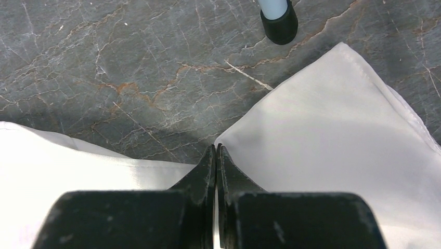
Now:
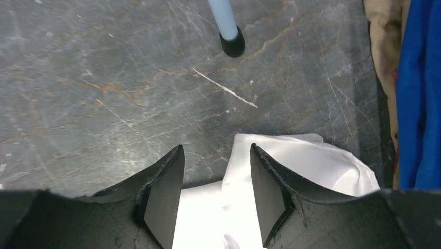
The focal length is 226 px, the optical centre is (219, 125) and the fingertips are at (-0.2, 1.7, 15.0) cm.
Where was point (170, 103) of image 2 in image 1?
[197, 107]
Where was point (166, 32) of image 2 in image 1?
[192, 15]
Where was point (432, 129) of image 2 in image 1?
out of view
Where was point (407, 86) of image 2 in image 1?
out of view
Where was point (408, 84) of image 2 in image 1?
out of view
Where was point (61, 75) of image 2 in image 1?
[75, 75]
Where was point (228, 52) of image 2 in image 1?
[273, 37]
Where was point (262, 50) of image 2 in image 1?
[323, 31]
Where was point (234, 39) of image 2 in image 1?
[282, 18]
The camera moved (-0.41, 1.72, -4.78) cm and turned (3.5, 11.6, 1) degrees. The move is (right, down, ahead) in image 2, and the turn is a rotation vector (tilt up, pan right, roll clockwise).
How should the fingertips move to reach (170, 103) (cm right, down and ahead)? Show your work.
Match in image 1: (197, 107)
Lens distortion: small
Without the rotation = (197, 107) rotated by (-3.5, -11.6, -1) degrees = (149, 121)
Shift in x = 149 - 170 = -21 px
Pixels from centre = 149 - 219 = -70 px
Depth = (focal length * move right - pixels from centre * move ahead) / shift = (226 * (-0.41) - (-70) * (-4.78)) / (-21) = (-92.66 - 334.6) / (-21) = -427.26 / (-21) = 20.3 cm
Right of the camera = (x - centre x) * depth / focal length = (170 - 219) * 20.3 / 226 = -4.4 cm
Down from the camera = (y - centre y) * depth / focal length = (103 - 125) * 20.3 / 226 = -2.0 cm
From the fingertips = (right, down, depth) - fingertips = (-4.4, -2.0, 20.3) - (-0.2, 1.7, 15.0) = (-4.2, -3.7, 5.3) cm
If I closed now, would that point be between the fingertips? no
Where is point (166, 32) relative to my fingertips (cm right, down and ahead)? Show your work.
Match in image 1: (192, 15)
Lens distortion: small
Without the rotation = (192, 15) rotated by (-3.5, -11.6, -1) degrees = (143, 28)
Shift in x = 143 - 166 = -23 px
Pixels from centre = 143 - 219 = -76 px
Depth = (focal length * move right - pixels from centre * move ahead) / shift = (226 * (-0.41) - (-76) * (-4.78)) / (-23) = (-92.66 - 363.28) / (-23) = -455.94 / (-23) = 19.8 cm
Right of the camera = (x - centre x) * depth / focal length = (166 - 219) * 19.8 / 226 = -4.6 cm
Down from the camera = (y - centre y) * depth / focal length = (32 - 125) * 19.8 / 226 = -8.1 cm
From the fingertips = (right, down, depth) - fingertips = (-4.6, -8.1, 19.8) - (-0.2, 1.7, 15.0) = (-4.4, -9.8, 4.8) cm
If I closed now, would that point be between the fingertips? no
